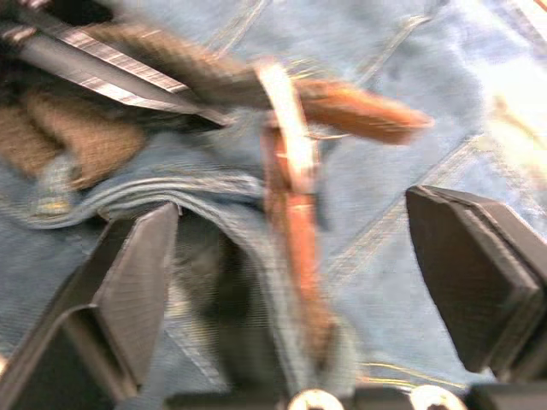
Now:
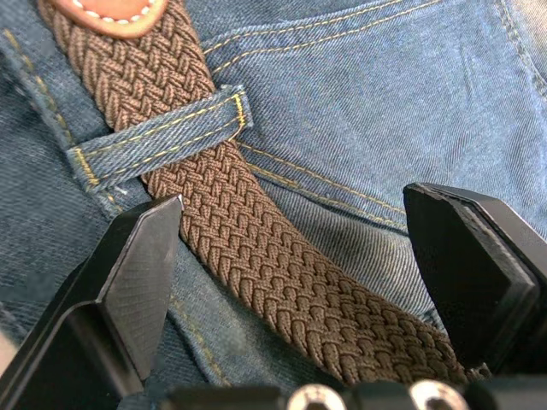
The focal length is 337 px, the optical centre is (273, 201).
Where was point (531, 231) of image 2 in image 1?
on the gripper
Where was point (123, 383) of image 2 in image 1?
on the gripper
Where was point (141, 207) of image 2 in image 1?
on the gripper
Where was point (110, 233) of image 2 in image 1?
on the gripper
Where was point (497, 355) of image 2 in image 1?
on the gripper
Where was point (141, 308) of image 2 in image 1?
on the gripper
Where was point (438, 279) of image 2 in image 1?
on the gripper
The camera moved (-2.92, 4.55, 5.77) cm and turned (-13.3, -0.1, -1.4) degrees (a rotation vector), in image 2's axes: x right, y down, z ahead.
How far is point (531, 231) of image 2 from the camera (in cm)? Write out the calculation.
Match in image 1: it moves with the camera, so can't triangulate
Estimated depth ≈ 6.4 cm
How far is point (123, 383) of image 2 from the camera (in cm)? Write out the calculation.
Match in image 1: it moves with the camera, so can't triangulate
Estimated depth ≈ 6.6 cm
